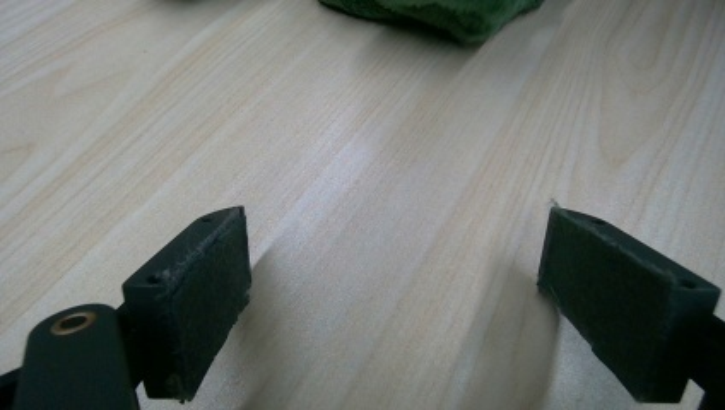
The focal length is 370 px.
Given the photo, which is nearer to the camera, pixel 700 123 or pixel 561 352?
pixel 561 352

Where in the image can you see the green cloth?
(435, 14)

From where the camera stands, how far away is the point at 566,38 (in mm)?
151

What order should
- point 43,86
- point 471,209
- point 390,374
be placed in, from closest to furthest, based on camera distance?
point 390,374, point 471,209, point 43,86

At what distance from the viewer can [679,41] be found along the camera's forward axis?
0.150 m

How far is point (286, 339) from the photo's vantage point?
0.096m

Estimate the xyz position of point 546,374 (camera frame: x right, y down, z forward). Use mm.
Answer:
(46, 43, 93)

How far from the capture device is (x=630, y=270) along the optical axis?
62 millimetres

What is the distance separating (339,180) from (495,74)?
2.96 inches

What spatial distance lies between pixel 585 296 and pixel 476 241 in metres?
0.038

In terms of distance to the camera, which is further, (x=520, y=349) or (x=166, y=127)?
(x=166, y=127)

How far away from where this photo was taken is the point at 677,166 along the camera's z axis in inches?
4.80

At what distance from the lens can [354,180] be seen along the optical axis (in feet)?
0.391

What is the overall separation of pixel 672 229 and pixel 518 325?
0.059 metres

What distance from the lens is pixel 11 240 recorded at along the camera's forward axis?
0.109 metres

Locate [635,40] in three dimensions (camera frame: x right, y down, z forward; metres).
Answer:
(0.112, -0.068, 0.151)

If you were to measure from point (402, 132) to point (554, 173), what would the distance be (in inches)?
2.03

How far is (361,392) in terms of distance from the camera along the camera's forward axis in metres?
0.091
